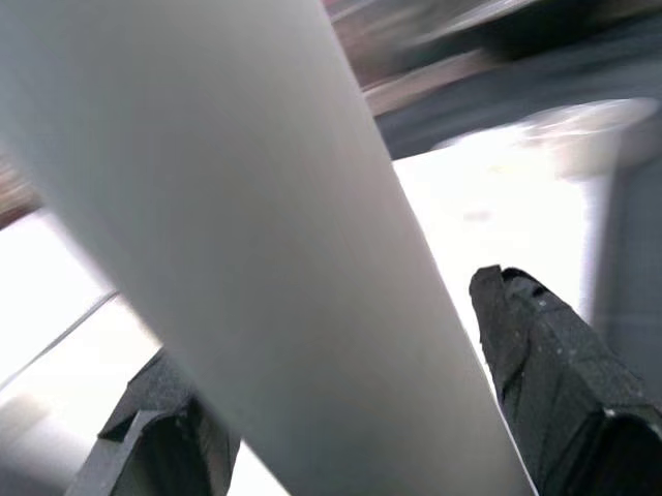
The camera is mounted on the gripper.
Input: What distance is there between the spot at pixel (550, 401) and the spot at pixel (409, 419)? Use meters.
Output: My estimate is 0.025 m.
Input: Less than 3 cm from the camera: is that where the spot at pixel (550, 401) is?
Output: nope
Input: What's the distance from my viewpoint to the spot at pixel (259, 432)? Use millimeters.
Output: 64 mm or so.
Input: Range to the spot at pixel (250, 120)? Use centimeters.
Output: About 5.8 cm from the camera.
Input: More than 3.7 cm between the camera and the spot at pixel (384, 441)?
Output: yep
